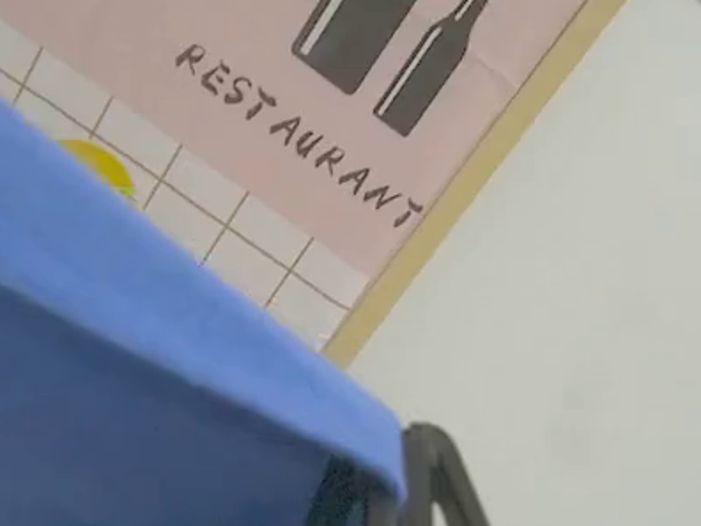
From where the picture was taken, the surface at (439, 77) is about 54.5 centimeters away.
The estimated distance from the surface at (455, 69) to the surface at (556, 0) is 6.9 centimeters.
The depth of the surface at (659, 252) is 63.6 centimeters.
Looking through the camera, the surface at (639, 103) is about 60.7 centimeters away.
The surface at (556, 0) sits 53.0 centimeters from the camera.
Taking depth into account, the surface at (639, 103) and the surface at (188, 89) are 30.1 centimeters apart.
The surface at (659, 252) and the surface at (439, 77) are 21.9 centimeters apart.
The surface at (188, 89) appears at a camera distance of 55.2 centimeters.
